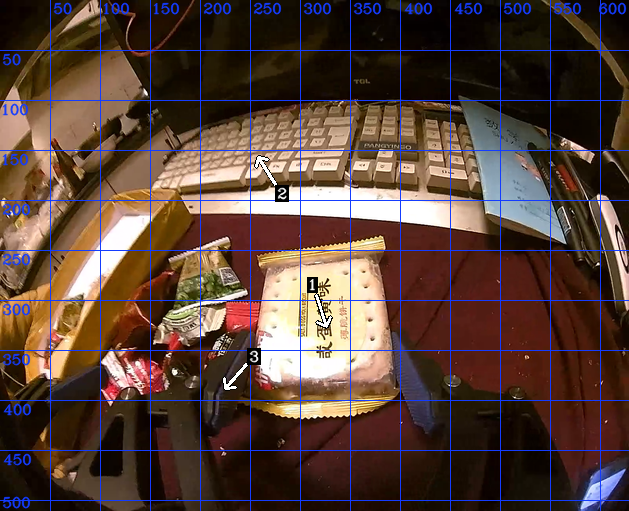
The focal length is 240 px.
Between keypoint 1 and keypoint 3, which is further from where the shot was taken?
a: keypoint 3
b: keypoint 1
b
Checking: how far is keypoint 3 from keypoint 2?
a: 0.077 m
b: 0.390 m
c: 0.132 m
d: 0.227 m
d
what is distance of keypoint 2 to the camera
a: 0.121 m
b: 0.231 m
b
